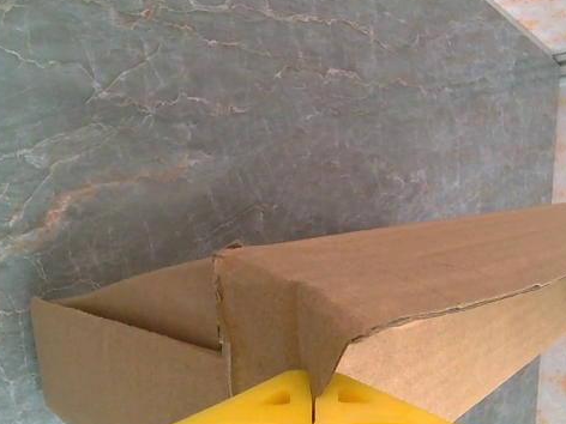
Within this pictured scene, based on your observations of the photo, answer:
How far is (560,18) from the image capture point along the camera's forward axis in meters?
0.59

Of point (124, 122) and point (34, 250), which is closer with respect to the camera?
point (34, 250)

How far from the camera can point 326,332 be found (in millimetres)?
82

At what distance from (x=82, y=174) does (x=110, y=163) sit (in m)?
0.02

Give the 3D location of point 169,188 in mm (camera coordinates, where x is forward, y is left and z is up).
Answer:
(275, 65, 13)

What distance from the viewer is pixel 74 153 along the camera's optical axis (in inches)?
9.51

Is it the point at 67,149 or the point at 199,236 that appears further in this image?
the point at 199,236

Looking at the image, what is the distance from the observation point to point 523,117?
59.0cm

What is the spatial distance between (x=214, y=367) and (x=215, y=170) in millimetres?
190

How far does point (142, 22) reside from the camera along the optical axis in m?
0.26

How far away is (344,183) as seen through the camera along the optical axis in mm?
372

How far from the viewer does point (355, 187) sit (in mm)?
381

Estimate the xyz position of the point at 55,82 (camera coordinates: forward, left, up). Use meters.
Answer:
(0.235, 0.111, 0.063)

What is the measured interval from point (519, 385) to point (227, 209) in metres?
0.53

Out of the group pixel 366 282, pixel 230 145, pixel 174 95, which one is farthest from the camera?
pixel 230 145

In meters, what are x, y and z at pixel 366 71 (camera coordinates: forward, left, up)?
(0.387, -0.069, 0.116)

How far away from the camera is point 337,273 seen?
0.10 metres

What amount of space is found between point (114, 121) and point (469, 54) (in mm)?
396

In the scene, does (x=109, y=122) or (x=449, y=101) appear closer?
(x=109, y=122)

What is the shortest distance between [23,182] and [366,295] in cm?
19.7

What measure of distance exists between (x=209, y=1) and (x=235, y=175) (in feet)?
0.35

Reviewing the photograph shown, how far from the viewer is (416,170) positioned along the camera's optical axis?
0.44 metres

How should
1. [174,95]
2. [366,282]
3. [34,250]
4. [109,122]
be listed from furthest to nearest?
[174,95]
[109,122]
[34,250]
[366,282]
